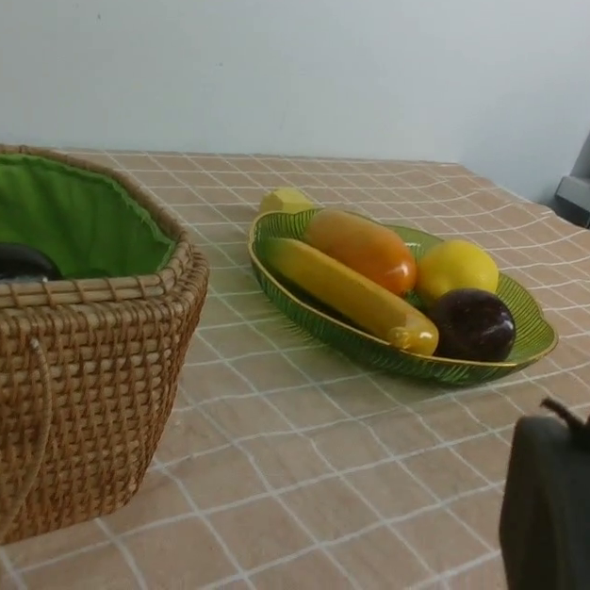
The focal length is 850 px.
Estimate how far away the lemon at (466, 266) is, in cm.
70.5
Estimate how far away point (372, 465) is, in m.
0.52
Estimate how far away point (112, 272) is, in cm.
44.9
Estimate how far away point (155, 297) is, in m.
0.37
